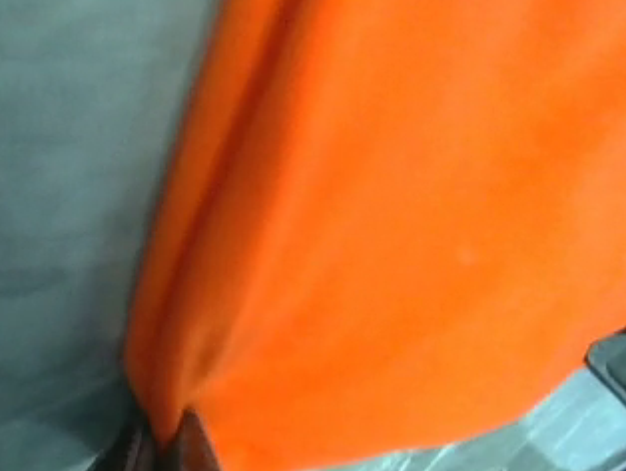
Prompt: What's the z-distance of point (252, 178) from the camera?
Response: I'd estimate 4.6 inches.

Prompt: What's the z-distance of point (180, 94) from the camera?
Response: I'd estimate 4.3 inches.

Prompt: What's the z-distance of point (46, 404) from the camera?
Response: I'd estimate 4.9 inches.

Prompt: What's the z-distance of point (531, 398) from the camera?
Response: I'd estimate 10.7 inches.

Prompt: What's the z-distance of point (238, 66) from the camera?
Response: I'd estimate 4.3 inches.

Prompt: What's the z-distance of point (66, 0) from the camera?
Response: I'd estimate 3.6 inches.

